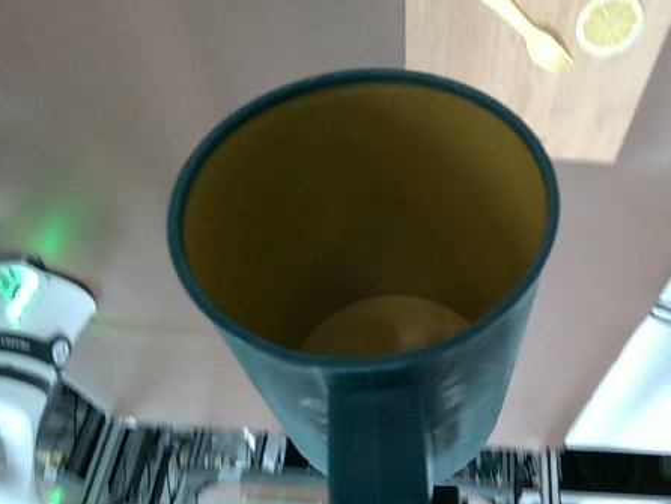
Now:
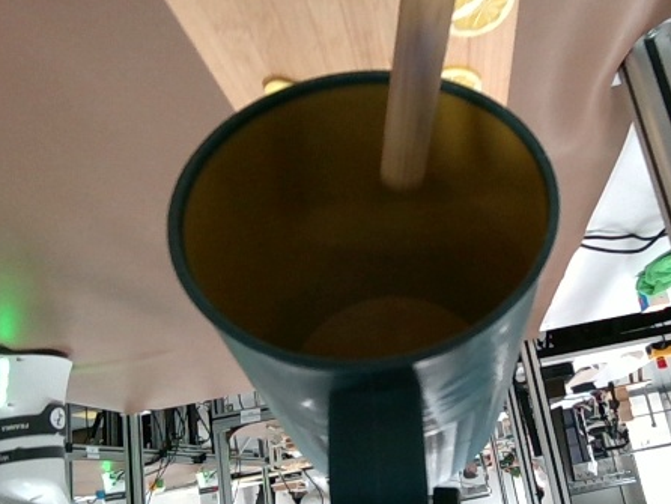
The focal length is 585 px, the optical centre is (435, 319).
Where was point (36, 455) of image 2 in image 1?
[23, 378]
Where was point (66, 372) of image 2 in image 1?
[86, 317]
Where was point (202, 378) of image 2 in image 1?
[207, 389]
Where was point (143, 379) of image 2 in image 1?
[150, 367]
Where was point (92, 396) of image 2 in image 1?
[90, 373]
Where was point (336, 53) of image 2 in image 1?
out of view
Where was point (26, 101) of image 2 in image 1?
out of view
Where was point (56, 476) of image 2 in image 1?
[32, 410]
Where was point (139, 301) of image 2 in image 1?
hidden
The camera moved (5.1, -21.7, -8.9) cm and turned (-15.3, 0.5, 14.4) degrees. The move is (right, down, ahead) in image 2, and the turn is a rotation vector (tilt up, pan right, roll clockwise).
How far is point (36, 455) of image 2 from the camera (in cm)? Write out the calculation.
Match in image 1: (23, 378)
Lens distortion: small
With the camera's turn undone = (23, 378) rotated by (15.3, -0.5, -14.4) degrees = (29, 324)
Disparity in y = 324 - 455 = -131 px
Pixels from centre = 324 - 319 = 5 px
Depth = (focal length * move down - pixels from centre * move ahead) / disparity = (585 * (-21.7) - 5 * (-8.9)) / (-131) = (-12694.5 - (-44.5)) / (-131) = -12650 / (-131) = 96.6 cm
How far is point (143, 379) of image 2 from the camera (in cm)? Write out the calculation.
Match in image 1: (150, 367)
Lens distortion: small
With the camera's turn undone = (150, 367) rotated by (15.3, -0.5, -14.4) degrees = (146, 282)
Disparity in y = 282 - 379 = -97 px
Pixels from centre = 282 - 319 = -37 px
Depth = (focal length * move down - pixels from centre * move ahead) / disparity = (585 * (-21.7) - (-37) * (-8.9)) / (-97) = (-12694.5 - 329.3) / (-97) = -13023.8 / (-97) = 134.3 cm
